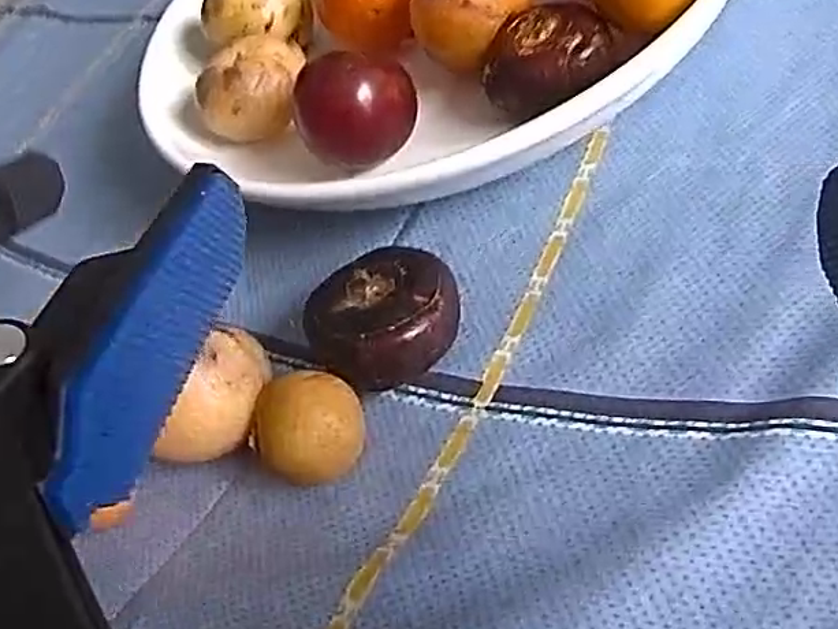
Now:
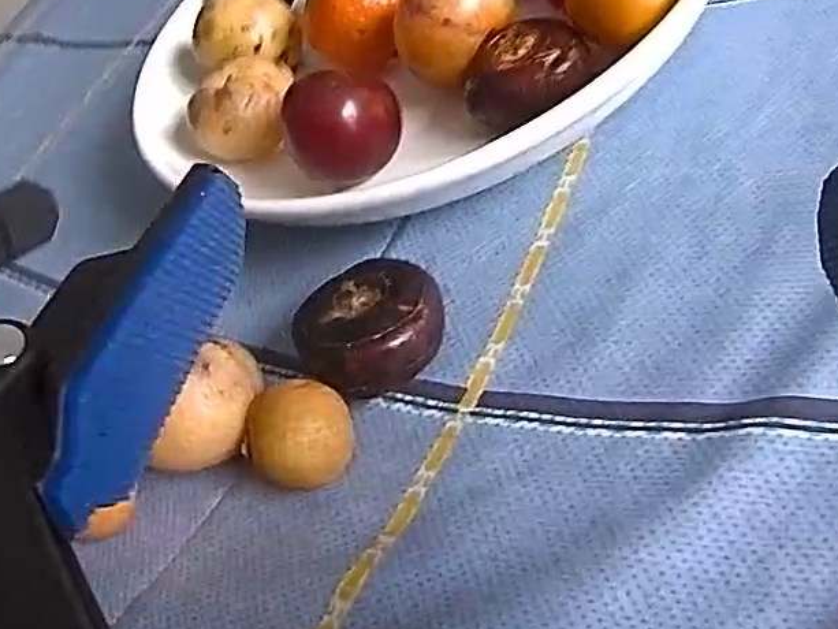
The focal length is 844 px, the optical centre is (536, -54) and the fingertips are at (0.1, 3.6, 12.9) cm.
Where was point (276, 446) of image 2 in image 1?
[285, 438]
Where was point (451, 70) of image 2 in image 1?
[469, 53]
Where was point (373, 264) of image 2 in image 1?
[387, 252]
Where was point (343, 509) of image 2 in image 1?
[353, 504]
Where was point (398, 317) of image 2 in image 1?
[413, 308]
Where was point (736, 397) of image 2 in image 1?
[761, 396]
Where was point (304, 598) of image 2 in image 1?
[312, 597]
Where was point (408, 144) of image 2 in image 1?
[423, 128]
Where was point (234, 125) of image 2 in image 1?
[244, 105]
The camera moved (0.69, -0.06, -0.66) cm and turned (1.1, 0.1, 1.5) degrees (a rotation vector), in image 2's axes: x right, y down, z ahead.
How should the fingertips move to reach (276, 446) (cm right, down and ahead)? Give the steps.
In image 1: (285, 438)
Lens distortion: too large to triangulate
Depth ≈ 17.2 cm
Right of the camera ≈ -6.3 cm
Down from the camera ≈ 12.2 cm
Offset = (right, down, depth) - fingertips = (-6.3, 12.2, 17.2) - (0.1, 3.6, 12.9) = (-6.4, 8.6, 4.3) cm
Would the fingertips close on that exact spot? no
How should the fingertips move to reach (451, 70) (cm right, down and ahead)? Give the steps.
In image 1: (469, 53)
Lens distortion: small
Without the rotation = (469, 53) rotated by (-1.1, -0.1, -1.5) degrees = (470, 71)
Shift in x = 470 - 451 = 19 px
Pixels from centre = 470 - 536 = -66 px
Depth = (focal length * move right - pixels from centre * move ahead) / shift = (844 * 0.69 - (-66) * (-0.66)) / 19 = (582.36 - 43.56) / 19 = 538.8 / 19 = 28.4 cm
Right of the camera = (x - centre x) * depth / focal length = (451 - 536) * 28.4 / 844 = -2.9 cm
Down from the camera = (y - centre y) * depth / focal length = (70 - (-54)) * 28.4 / 844 = 4.2 cm
Offset = (right, down, depth) - fingertips = (-2.9, 4.2, 28.4) - (0.1, 3.6, 12.9) = (-3.0, 0.6, 15.5) cm
Would the fingertips close on that exact spot? no
